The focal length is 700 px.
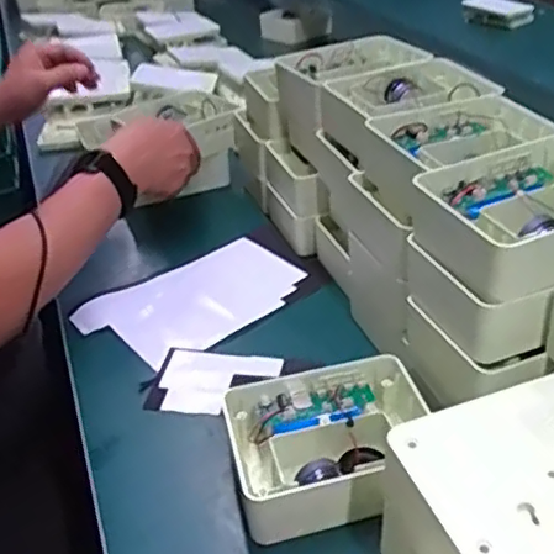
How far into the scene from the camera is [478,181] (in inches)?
19.86

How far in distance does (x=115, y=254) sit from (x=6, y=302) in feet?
0.873

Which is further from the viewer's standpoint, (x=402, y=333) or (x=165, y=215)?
(x=165, y=215)

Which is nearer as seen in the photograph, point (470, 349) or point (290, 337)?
point (470, 349)

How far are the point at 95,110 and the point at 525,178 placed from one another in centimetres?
77.6

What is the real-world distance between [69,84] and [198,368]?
463 mm

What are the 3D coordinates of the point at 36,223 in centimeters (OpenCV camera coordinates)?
(-21.2, -4.7, 62.3)

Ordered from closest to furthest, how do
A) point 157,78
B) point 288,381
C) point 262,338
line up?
point 288,381 < point 262,338 < point 157,78

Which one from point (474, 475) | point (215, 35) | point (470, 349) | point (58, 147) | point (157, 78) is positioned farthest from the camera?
point (215, 35)

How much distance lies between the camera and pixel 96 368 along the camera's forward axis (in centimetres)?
63.3

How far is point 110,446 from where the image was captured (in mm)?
564

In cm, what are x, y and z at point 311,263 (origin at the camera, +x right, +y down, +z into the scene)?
(3.7, -1.5, 74.6)

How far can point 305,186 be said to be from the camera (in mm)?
712

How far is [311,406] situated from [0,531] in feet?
1.494

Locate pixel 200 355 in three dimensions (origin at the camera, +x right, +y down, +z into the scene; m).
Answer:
(-0.069, 0.071, 0.636)

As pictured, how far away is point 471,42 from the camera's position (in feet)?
4.840

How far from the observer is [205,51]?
4.507 feet

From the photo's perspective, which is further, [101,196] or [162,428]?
[101,196]

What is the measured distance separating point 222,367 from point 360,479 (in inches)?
7.74

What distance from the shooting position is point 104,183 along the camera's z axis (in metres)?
0.663

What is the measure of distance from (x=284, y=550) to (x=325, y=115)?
38.8cm

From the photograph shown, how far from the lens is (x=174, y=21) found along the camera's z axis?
1437mm

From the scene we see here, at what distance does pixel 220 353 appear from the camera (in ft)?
2.109
